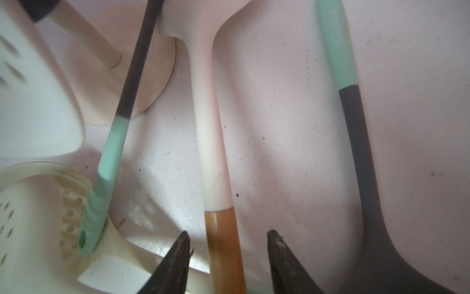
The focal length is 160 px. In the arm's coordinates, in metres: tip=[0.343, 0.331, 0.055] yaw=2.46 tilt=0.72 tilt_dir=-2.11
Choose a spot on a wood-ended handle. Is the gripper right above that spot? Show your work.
Wood-ended handle: pixel (221, 254)
Going straight down, the gripper lands at: (228, 240)
Offset right in the image: about -0.003 m
Offset up in the image: about -0.005 m
Image right, in the arm's axes = (cos(yaw), sin(yaw)) = (cos(2.46), sin(2.46)) = (-0.777, 0.630)
Image up, in the arm's axes = (-sin(yaw), cos(yaw)) = (-0.630, -0.777)
Move = offset right * image right + offset up * image up = -0.003 * (-0.777, 0.630) + (-0.005) * (-0.630, -0.777) = (0.005, 0.002) m
Target = tip + move = (0.343, 0.331) + (0.005, 0.002) = (0.348, 0.333) m
Distance to move = sqrt(0.005^2 + 0.002^2) = 0.005 m
Lined up (within 0.02 m)? 0.005 < 0.02, so yes
